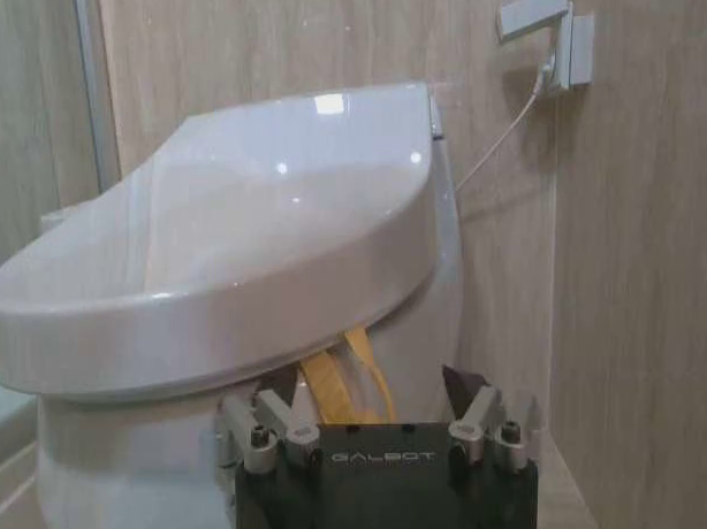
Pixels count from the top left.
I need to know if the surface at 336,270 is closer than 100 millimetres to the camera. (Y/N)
N
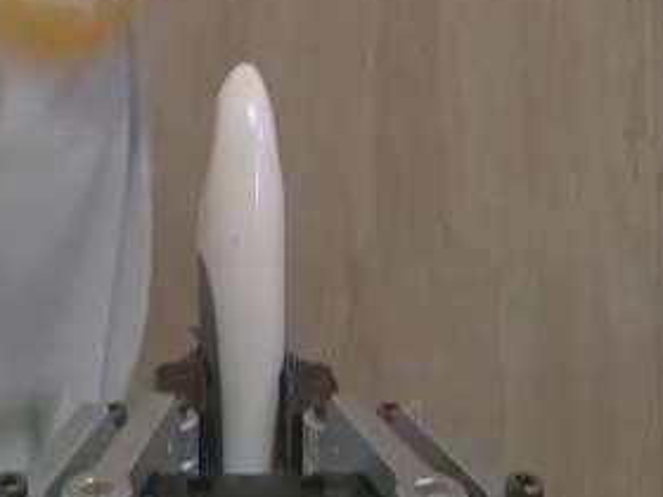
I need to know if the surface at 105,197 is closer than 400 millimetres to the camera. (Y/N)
Y
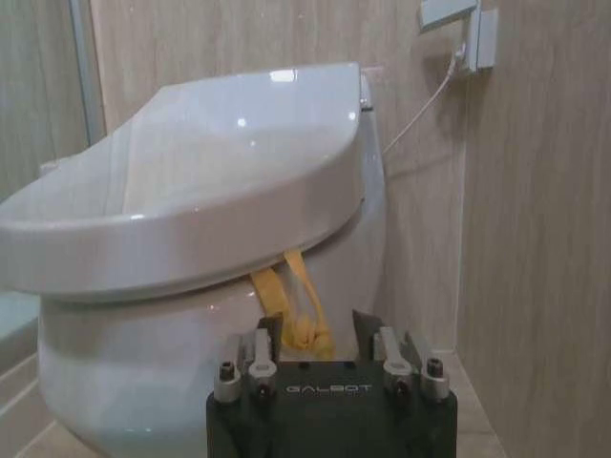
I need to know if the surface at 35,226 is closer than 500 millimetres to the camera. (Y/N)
Y
